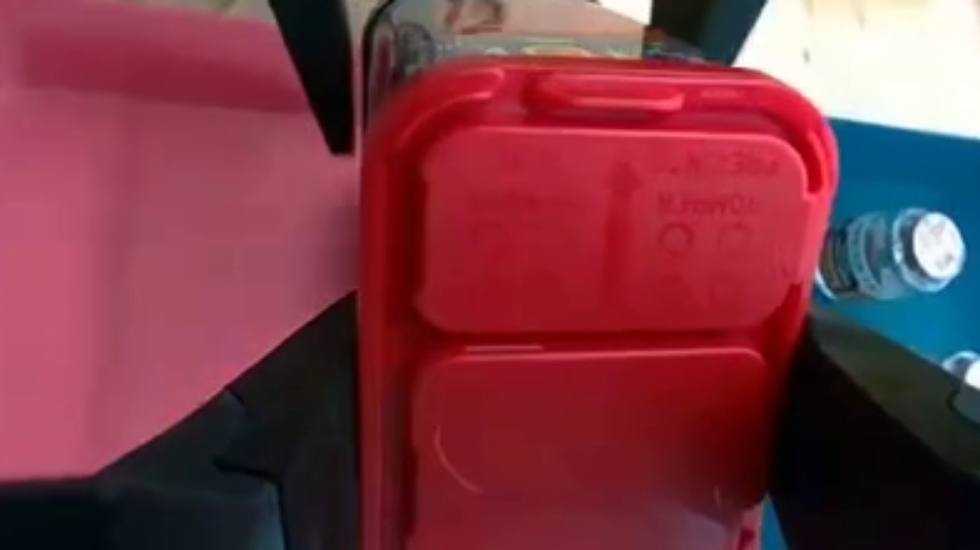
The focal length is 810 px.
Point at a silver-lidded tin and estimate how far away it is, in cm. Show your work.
Location: (894, 255)
Edge pixels: (887, 211), (894, 298)
Apparent size = √((894 − 887)² + (298 − 211)²) = 87 px
True size ≈ 4.0 cm
Depth = focal length × true size ÷ apparent size = 810 × 4.0 ÷ 87 = 37.2 cm
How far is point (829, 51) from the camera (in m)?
0.432
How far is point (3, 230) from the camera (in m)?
0.262
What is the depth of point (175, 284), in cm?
28.0
